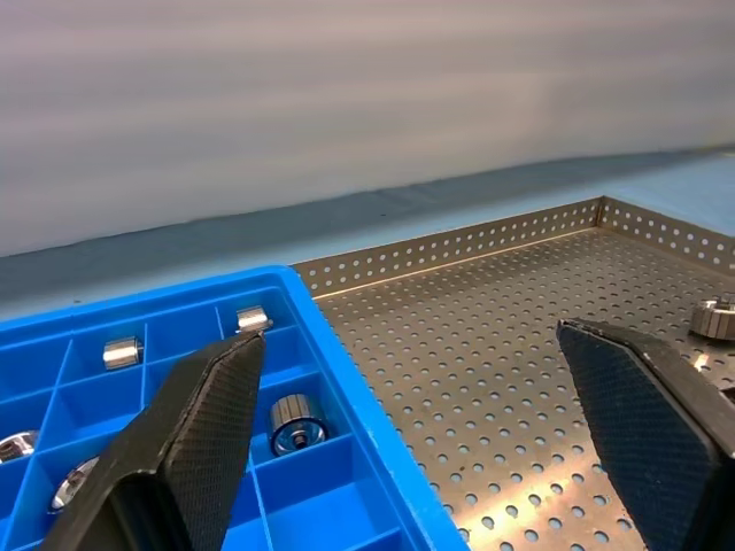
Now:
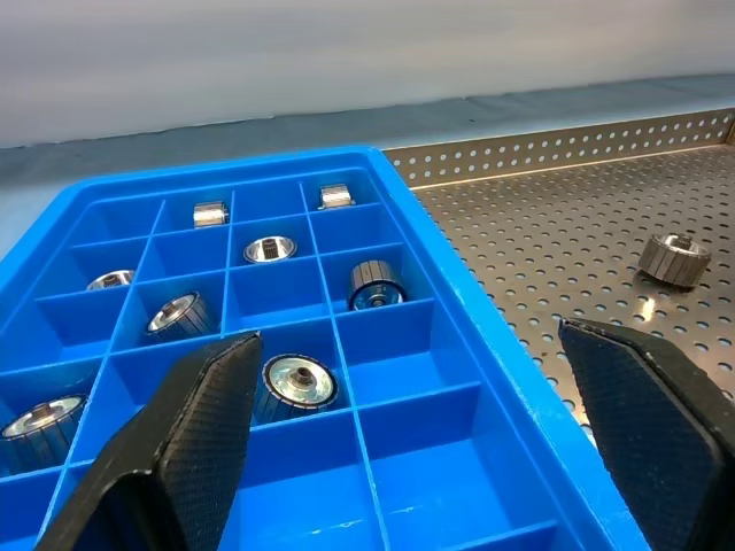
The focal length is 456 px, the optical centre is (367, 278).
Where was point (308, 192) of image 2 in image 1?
[224, 316]
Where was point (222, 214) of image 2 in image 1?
[135, 350]
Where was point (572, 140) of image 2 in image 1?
[470, 236]
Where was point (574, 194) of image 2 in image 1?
[478, 288]
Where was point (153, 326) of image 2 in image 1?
[57, 502]
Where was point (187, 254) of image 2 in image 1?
[98, 401]
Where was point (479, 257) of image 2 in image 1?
[396, 366]
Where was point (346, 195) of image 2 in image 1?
[262, 318]
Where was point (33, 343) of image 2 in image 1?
out of view
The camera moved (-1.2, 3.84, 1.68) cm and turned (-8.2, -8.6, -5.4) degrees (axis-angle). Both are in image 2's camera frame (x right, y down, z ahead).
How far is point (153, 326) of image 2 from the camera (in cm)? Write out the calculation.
Same point in image 1: (57, 502)
Lens distortion: small
With the camera's turn undone = (57, 502) rotated by (8.2, 8.6, 5.4) degrees = (147, 389)
Shift in y = 389 - 326 = 63 px
Pixels from centre = 389 - 278 = 111 px
Depth = (focal length · move down - pixels from centre · move ahead) / shift = (456 · 3.84 - 111 · 1.68) / 63 = (1751.04 - 186.48) / 63 = 1564.56 / 63 = 24.8 cm
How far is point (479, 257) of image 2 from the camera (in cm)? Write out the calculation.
Same point in image 1: (396, 366)
Lens distortion: small
With the camera's turn undone = (396, 366) rotated by (8.2, 8.6, 5.4) degrees = (459, 306)
Shift in y = 306 - 257 = 49 px
Pixels from centre = 306 - 278 = 28 px
Depth = (focal length · move down - pixels from centre · move ahead) / shift = (456 · 3.84 - 28 · 1.68) / 49 = (1751.04 - 47.04) / 49 = 1704 / 49 = 34.8 cm
